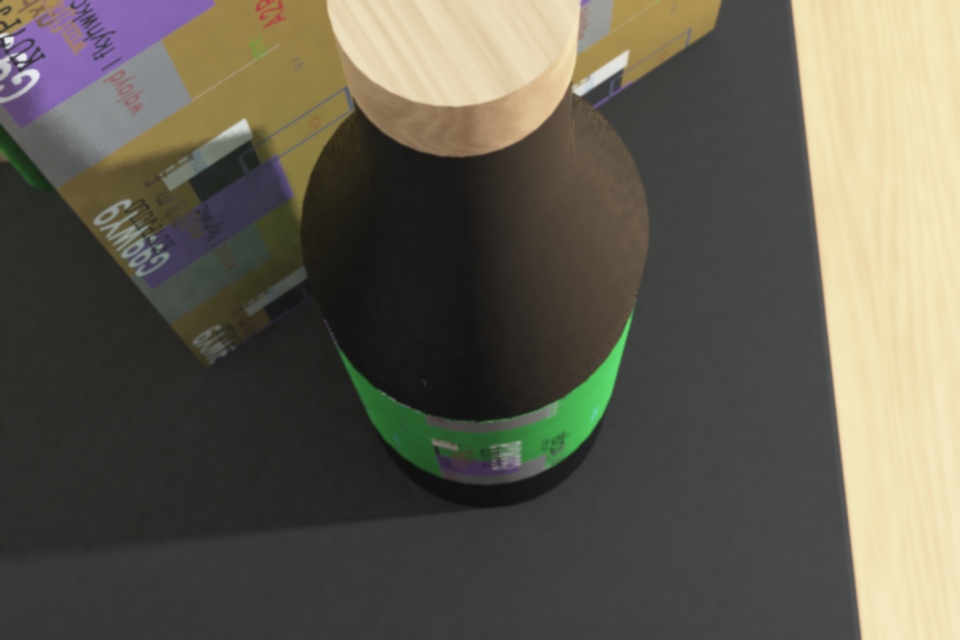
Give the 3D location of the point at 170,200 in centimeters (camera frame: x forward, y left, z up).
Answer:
(31.8, 5.9, 2.3)

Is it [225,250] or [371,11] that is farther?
[225,250]

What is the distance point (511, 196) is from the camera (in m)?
0.226

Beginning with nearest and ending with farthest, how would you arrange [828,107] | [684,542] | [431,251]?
[431,251]
[684,542]
[828,107]

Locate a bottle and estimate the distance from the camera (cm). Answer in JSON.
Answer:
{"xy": [474, 242], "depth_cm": 24.0}

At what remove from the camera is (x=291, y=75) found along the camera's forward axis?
303 millimetres

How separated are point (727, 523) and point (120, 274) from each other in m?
0.167

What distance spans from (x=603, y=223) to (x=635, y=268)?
0.064 feet

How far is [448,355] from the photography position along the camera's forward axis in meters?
0.267

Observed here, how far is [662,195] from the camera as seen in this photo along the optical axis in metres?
0.430

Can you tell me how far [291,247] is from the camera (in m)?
0.383

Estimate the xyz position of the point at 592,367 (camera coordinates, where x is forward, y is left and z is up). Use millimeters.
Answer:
(293, -20, -8)

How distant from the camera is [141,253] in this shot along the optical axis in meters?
0.331

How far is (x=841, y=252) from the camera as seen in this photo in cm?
106.6

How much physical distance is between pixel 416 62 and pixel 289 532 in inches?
9.33

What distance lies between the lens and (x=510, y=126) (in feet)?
0.660

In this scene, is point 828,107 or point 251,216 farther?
point 828,107

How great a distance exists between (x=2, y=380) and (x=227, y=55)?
0.172 meters
